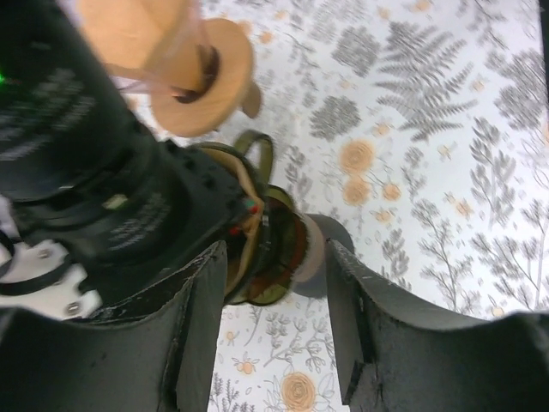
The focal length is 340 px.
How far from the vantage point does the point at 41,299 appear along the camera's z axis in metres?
0.152

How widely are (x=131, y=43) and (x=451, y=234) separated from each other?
1.102 feet

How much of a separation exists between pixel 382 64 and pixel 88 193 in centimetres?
37.0

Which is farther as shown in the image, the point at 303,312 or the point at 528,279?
the point at 303,312

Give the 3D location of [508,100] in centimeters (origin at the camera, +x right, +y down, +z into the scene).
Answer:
(22.2, -10.3, 32.2)

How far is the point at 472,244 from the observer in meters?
0.310

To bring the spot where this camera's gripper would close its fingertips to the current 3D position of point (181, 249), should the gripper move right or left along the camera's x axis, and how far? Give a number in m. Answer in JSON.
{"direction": "left", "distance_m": 0.044}

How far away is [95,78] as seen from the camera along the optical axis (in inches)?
4.15

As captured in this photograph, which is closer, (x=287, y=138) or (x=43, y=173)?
(x=43, y=173)

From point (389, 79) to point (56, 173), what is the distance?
0.367m

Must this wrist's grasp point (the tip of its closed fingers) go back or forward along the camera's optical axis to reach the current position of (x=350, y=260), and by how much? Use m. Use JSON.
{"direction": "back", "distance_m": 0.029}

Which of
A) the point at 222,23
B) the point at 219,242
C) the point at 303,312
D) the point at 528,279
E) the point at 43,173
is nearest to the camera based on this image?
the point at 43,173

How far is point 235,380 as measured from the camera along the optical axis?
1.275 ft

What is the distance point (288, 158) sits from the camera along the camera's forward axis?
16.61 inches

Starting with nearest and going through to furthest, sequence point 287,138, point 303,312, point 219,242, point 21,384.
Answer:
point 21,384 → point 219,242 → point 303,312 → point 287,138

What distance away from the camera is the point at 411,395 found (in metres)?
0.062

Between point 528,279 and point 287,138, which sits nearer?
point 528,279

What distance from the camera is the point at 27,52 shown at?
0.280 feet

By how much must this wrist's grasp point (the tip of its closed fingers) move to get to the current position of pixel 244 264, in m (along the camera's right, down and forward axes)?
(-0.017, 0.011, 0.031)

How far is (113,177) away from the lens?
0.119m

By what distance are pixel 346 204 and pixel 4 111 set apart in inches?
12.74

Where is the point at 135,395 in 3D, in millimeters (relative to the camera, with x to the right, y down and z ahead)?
(-27, 35, 62)

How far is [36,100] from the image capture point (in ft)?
0.297

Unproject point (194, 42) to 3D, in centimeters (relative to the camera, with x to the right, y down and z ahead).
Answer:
(-6.8, -13.1, 26.7)

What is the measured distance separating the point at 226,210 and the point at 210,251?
35 millimetres

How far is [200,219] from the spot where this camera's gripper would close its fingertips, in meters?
0.041

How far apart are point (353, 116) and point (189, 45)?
208 millimetres
